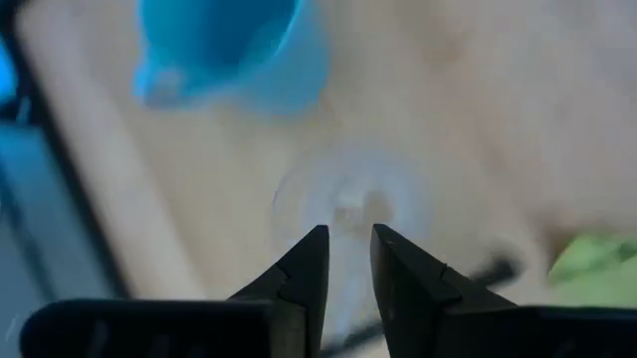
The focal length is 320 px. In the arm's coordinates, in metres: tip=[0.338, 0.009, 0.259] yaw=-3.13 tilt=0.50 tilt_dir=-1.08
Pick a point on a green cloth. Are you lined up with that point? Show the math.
Green cloth: pixel (593, 269)
Going straight down, the gripper lands at: (388, 218)
Gap right in the picture ≈ 0.191 m
Gap up in the picture ≈ -0.048 m
Picture right, in the arm's axes = (cos(yaw), sin(yaw)) = (cos(-3.13), sin(-3.13)) = (-1.000, -0.012)
Picture up, in the arm's axes = (-sin(yaw), cos(yaw)) = (0.012, -1.000)
Move = gap right × picture right + gap up × picture up = 0.191 × (-1.000, -0.012) + (-0.048) × (0.012, -1.000) = (-0.192, 0.046) m
New position = tip + move = (0.338, 0.009) + (-0.192, 0.046) = (0.146, 0.055) m
Distance to move = √((-0.192)² + 0.046²) = 0.197 m
Lined up (within 0.02 m)? 0.197 ≥ 0.02, so no
